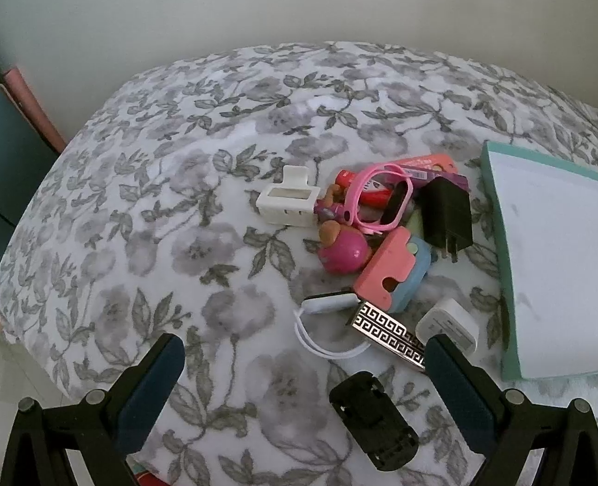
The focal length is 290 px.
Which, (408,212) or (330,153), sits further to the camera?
(330,153)

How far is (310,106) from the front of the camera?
0.34m

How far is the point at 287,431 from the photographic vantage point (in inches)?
7.05

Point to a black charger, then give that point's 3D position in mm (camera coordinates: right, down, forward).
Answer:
(448, 215), at (118, -23, 203)

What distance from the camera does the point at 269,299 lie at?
0.23 m

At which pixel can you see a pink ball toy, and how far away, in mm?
(343,249), 210 mm

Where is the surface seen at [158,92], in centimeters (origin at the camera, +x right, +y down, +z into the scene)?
(-30.3, -32.6, 49.8)

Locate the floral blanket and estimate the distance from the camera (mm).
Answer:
[193, 196], 310 mm

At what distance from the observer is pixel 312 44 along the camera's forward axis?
47.3cm

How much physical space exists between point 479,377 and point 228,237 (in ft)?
0.80

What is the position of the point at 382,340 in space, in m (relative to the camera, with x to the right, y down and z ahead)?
(0.055, 0.064, 0.175)

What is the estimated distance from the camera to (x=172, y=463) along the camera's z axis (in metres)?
0.17

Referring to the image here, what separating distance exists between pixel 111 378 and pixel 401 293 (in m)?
0.28

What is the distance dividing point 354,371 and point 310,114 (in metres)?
0.30

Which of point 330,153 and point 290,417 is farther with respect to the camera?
point 330,153

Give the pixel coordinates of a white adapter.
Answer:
(448, 328)

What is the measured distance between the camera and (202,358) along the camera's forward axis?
0.715ft

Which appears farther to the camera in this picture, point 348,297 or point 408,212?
point 408,212

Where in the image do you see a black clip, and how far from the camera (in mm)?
(374, 423), 152 mm

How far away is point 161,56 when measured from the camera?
1.962ft

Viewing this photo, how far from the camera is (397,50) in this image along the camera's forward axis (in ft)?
1.37

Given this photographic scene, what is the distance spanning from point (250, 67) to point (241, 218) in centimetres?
35.7

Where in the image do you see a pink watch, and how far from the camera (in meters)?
(378, 201), 0.250 meters
